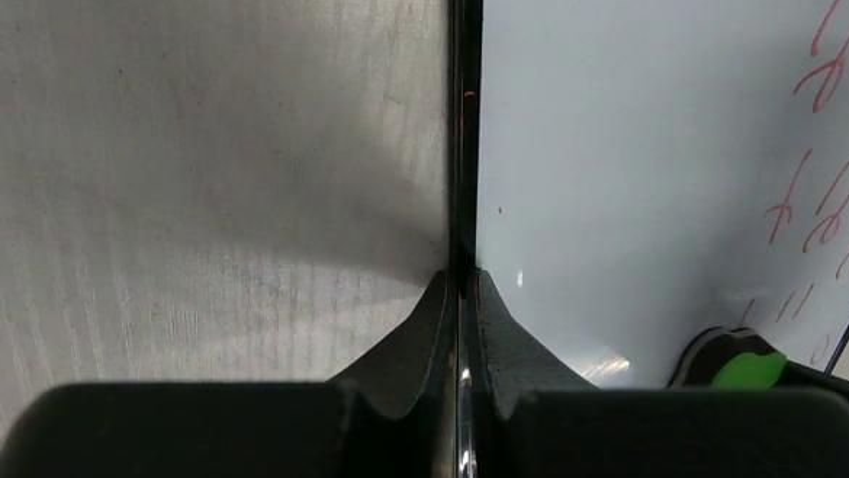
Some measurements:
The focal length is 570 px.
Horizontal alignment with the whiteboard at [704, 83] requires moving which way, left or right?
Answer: right
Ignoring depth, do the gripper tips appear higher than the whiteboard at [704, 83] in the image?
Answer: no
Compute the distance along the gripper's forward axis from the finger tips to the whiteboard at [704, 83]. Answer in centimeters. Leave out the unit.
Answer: 3.8
